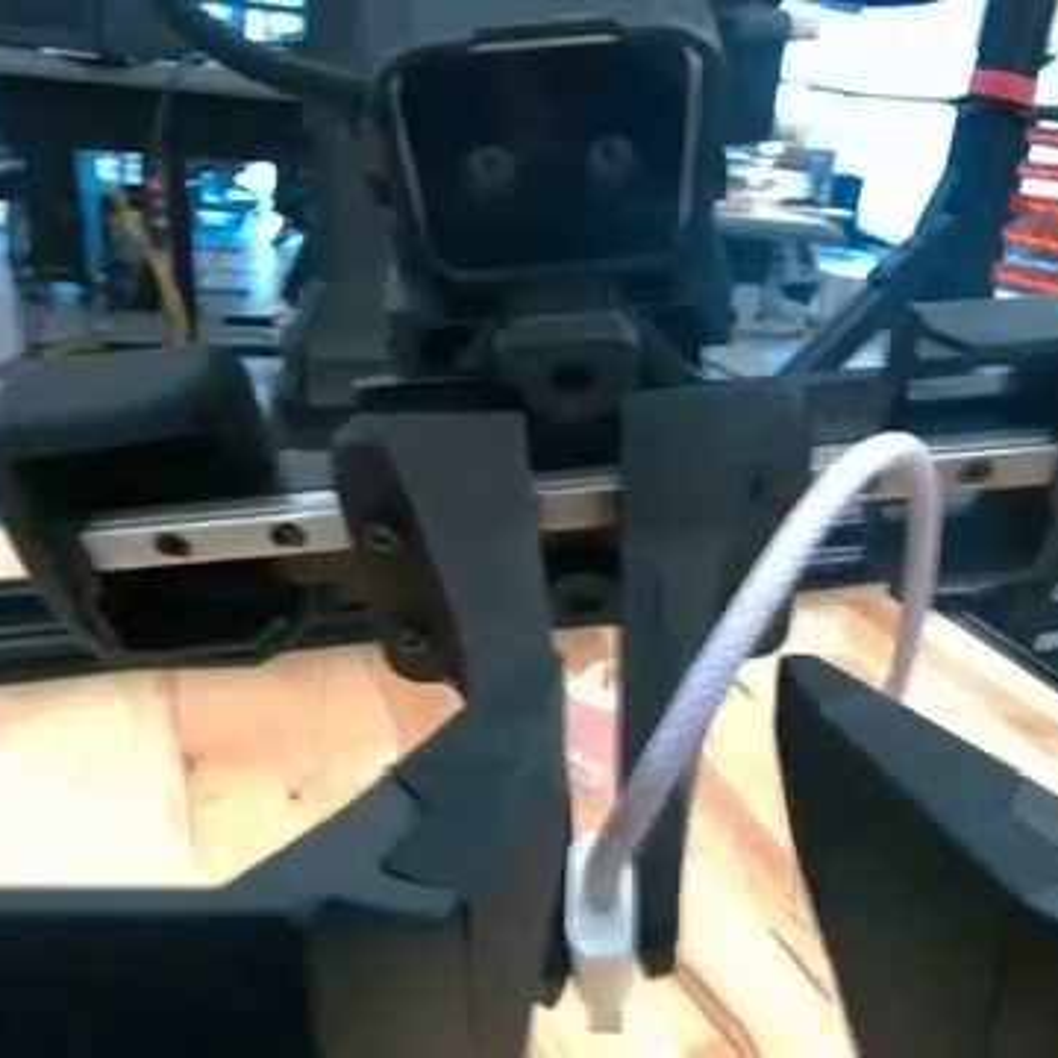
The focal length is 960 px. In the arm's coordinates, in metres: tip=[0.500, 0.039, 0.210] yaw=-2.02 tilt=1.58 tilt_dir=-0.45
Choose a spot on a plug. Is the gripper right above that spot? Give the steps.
Plug: at (601, 930)
Going straight down, the gripper lands at: (670, 821)
Gap right in the picture ≈ -0.007 m
Gap up in the picture ≈ -0.010 m
Picture right, in the arm's axes = (cos(yaw), sin(yaw)) = (cos(-2.02), sin(-2.02)) = (-0.434, -0.901)
Picture up, in the arm's axes = (-sin(yaw), cos(yaw)) = (0.901, -0.434)
Move = gap right × picture right + gap up × picture up = -0.007 × (-0.434, -0.901) + (-0.010) × (0.901, -0.434) = (-0.006, 0.011) m
Target = tip + move = (0.500, 0.039) + (-0.006, 0.011) = (0.494, 0.050) m
Length of the move = √((-0.006)² + 0.011²) = 0.013 m
Lined up (within 0.02 m)? 0.013 < 0.02, so yes
